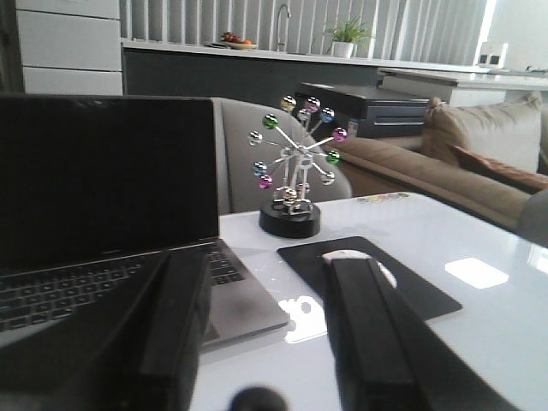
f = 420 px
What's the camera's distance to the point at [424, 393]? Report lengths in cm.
6.7
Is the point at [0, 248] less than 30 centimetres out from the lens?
Nope.
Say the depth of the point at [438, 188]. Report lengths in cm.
132.8
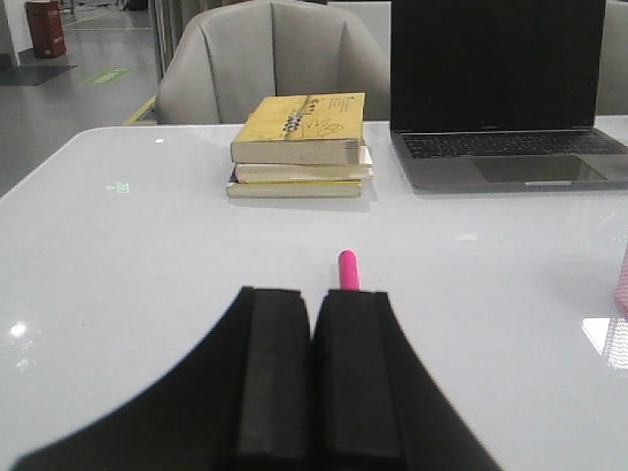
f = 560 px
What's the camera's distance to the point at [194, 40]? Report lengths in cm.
109.2
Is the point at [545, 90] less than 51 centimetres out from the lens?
Nope.
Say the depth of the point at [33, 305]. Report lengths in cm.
45.7
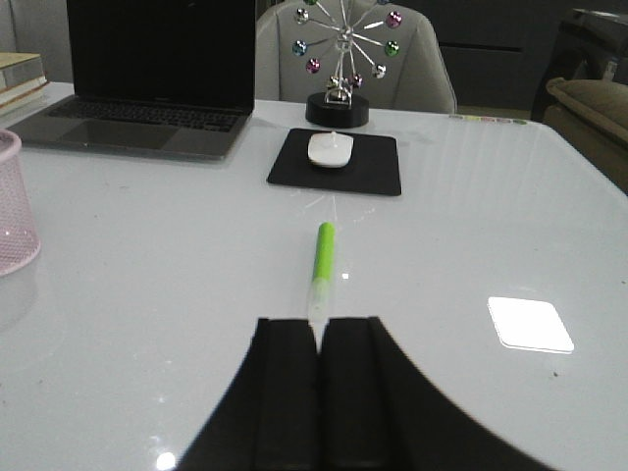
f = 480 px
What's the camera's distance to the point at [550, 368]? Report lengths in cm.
34.8
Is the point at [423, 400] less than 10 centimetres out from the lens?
Yep.
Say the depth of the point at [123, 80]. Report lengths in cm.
79.7
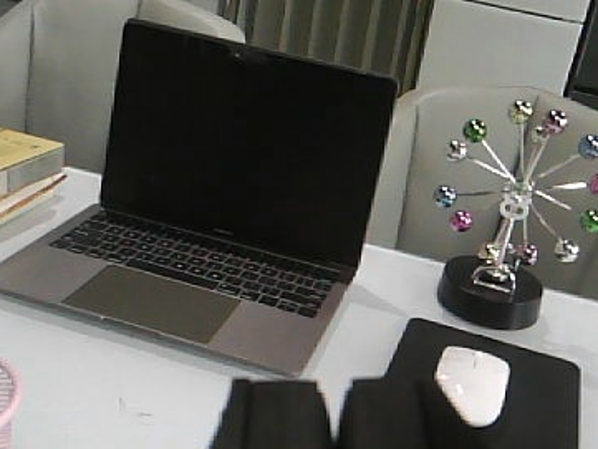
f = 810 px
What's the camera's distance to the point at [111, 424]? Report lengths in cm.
59.5
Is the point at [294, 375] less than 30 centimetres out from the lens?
Nope.
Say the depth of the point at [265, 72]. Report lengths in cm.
83.1
